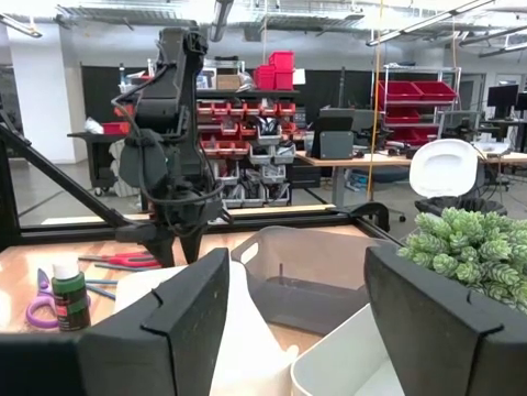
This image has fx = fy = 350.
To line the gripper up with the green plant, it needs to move 8.3 inches right.
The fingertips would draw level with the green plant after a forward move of 9.2 inches.
